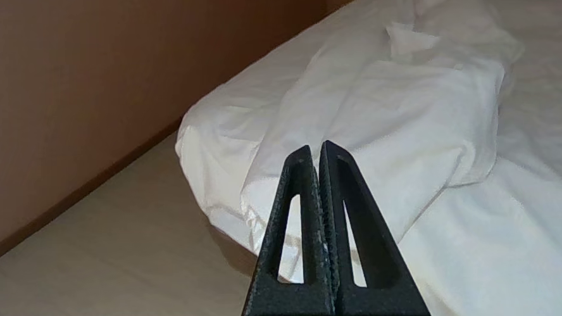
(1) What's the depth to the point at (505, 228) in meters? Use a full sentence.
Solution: The camera depth at the point at (505, 228) is 0.57 m.
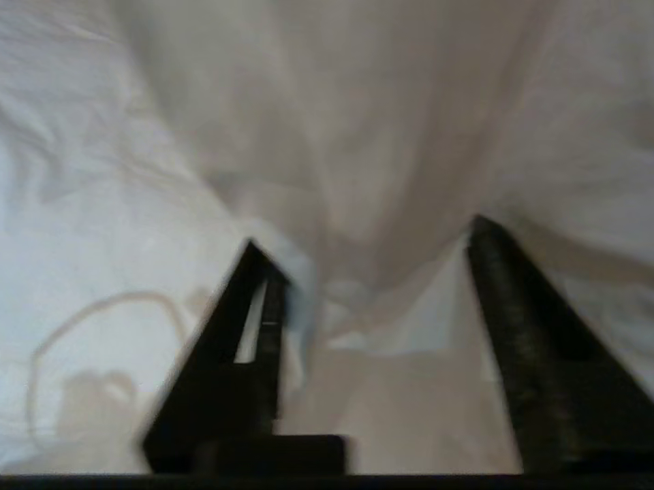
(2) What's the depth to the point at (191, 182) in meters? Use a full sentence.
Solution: The camera depth at the point at (191, 182) is 0.40 m.
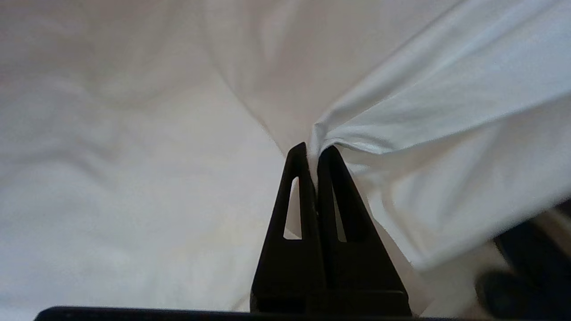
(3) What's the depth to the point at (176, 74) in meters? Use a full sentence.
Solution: The camera depth at the point at (176, 74) is 0.36 m.
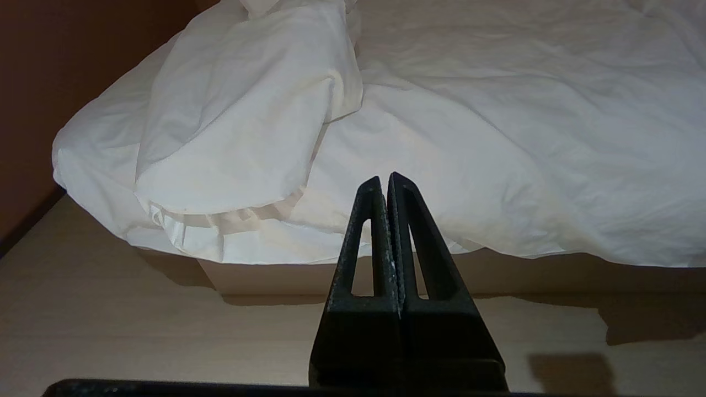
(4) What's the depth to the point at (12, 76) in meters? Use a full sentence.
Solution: The camera depth at the point at (12, 76) is 1.34 m.
